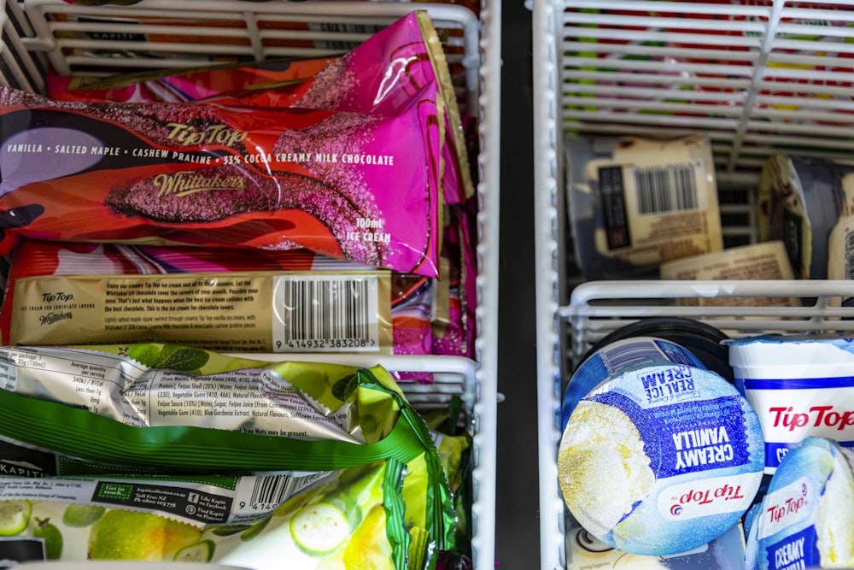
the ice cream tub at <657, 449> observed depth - 0.349 meters.
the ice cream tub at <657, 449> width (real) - 0.064 meters.
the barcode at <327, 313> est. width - 0.032 meters.
